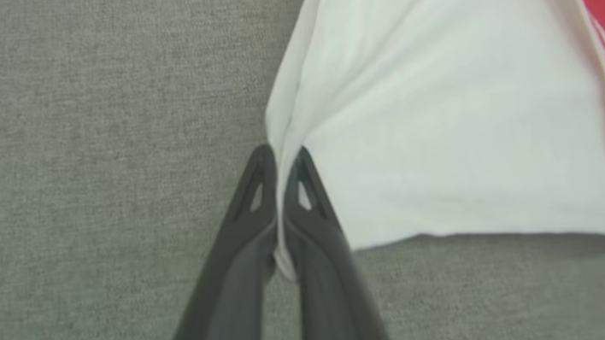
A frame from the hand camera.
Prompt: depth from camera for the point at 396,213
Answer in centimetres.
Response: 14.6

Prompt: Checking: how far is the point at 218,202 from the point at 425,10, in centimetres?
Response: 10.4

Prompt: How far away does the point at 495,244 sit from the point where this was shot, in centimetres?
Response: 15.2

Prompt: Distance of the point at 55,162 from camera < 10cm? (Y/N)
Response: N

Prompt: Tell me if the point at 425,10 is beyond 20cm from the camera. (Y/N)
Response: N

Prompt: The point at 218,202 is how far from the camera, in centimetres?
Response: 14.0

